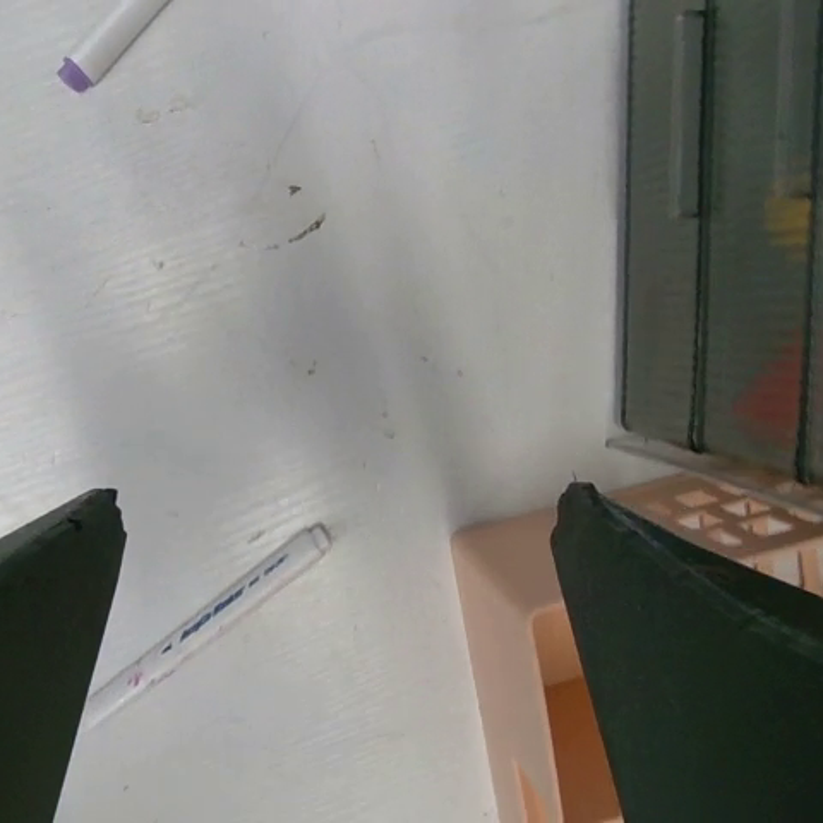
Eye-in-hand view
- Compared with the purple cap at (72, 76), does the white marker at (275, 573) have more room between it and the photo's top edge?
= yes
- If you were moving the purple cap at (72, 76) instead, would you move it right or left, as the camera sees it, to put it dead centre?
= right
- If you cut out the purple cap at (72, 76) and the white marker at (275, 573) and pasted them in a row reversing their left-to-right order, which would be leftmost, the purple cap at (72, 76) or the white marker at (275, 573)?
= the white marker
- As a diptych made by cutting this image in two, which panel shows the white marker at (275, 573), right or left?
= left
